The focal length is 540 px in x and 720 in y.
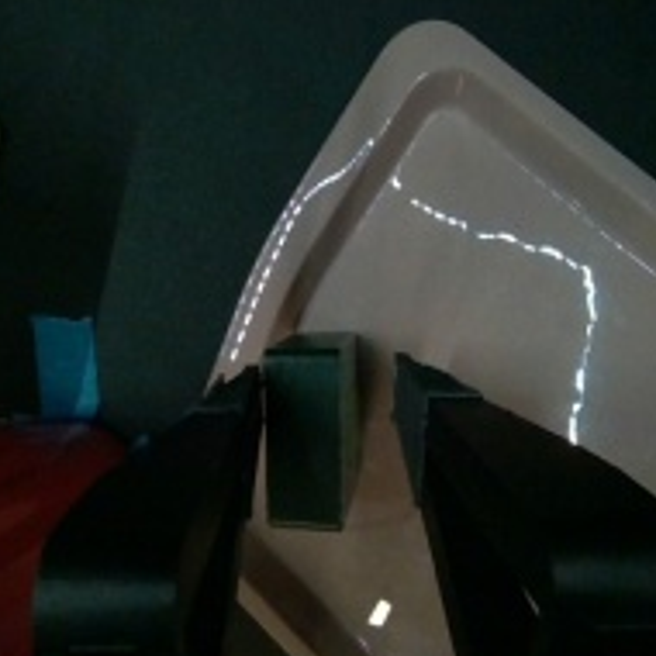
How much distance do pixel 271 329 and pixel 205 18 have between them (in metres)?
0.082

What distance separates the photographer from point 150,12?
182 millimetres

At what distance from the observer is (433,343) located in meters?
0.172

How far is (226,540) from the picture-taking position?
0.112 metres

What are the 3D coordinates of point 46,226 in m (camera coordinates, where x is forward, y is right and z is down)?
(0.191, -0.103, -0.028)

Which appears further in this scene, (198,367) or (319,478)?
(198,367)

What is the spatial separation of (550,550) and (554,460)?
0.019m

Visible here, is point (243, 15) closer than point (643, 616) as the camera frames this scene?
No

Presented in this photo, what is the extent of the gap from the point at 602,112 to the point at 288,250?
0.098 meters

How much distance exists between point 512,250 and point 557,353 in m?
0.027

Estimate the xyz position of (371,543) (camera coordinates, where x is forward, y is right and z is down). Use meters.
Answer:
(0.178, 0.014, 0.053)

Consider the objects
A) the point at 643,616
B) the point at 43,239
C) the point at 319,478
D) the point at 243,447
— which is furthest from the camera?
the point at 43,239

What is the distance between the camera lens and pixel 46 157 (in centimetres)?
19.0

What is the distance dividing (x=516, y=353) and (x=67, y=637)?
13.8 centimetres

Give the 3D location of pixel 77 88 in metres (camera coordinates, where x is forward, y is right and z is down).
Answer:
(0.187, -0.090, -0.064)

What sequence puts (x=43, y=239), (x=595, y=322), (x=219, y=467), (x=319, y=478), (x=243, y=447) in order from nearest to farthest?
(x=219, y=467) < (x=243, y=447) < (x=319, y=478) < (x=595, y=322) < (x=43, y=239)

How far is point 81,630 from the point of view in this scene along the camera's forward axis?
0.068 m

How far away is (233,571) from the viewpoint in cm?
11.3

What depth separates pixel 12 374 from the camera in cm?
19.6

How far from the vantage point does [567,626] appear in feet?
0.238

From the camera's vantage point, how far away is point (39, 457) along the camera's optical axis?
0.488 ft

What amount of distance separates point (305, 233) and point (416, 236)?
0.035 meters

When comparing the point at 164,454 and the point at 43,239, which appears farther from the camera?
the point at 43,239
